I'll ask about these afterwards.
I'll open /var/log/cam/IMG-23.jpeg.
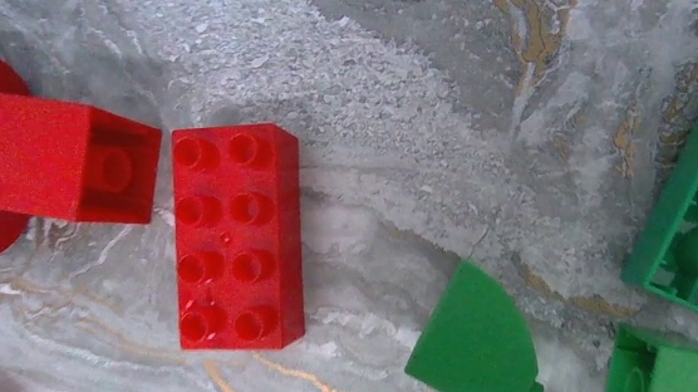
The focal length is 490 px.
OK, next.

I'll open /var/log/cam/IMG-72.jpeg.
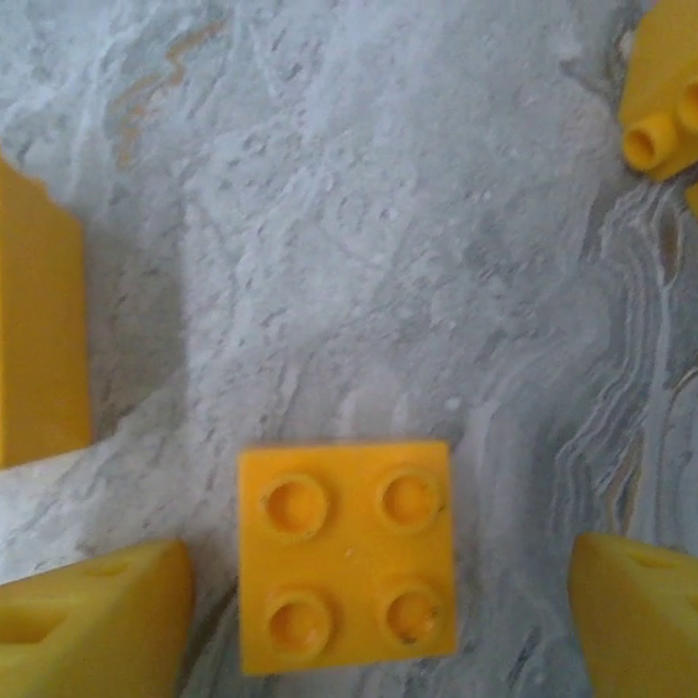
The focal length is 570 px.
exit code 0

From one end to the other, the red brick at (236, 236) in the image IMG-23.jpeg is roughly 0.062 meters.
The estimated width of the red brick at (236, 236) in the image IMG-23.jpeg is 0.035 meters.
